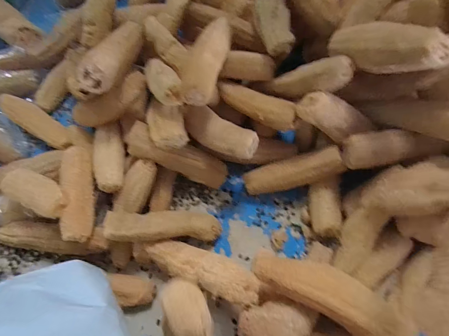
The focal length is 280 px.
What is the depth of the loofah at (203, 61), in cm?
56.2
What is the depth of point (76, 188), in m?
0.547
